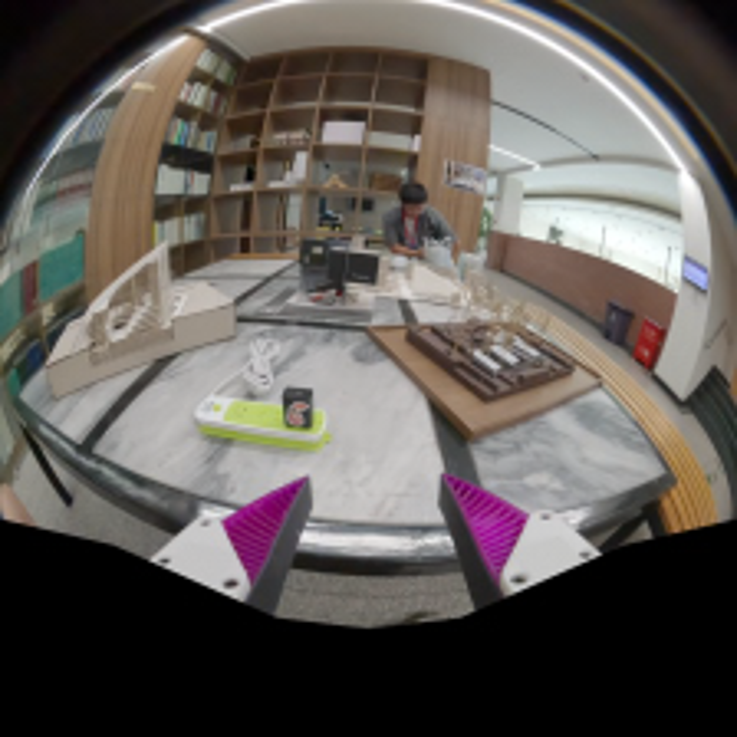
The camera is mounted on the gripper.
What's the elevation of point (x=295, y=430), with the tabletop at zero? It's 27 mm up.
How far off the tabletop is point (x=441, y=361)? Its height is 19 mm.
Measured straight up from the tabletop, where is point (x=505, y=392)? Its height is 16 mm.
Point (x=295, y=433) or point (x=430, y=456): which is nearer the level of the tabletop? Point (x=430, y=456) is lower.
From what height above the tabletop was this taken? The camera is at 293 mm.
